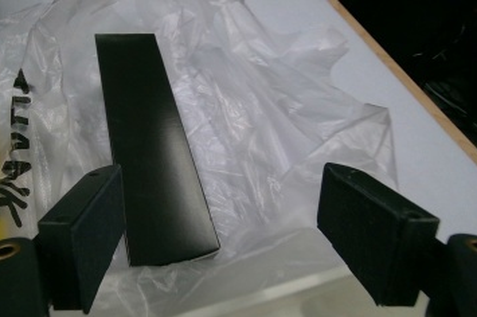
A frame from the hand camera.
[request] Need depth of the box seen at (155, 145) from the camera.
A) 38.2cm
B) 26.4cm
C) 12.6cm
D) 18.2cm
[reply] D) 18.2cm
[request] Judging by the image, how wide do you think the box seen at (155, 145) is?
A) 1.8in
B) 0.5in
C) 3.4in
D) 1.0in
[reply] A) 1.8in
